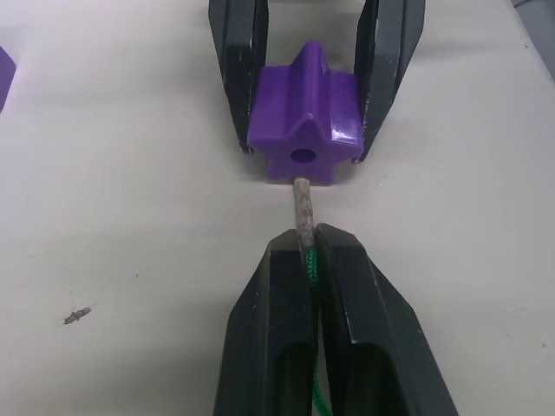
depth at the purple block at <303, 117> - 0.084 metres.
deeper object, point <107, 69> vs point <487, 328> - Point <107, 69>.
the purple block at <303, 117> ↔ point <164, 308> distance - 0.064 metres.
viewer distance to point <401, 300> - 0.066 metres.
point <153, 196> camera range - 0.111 metres.
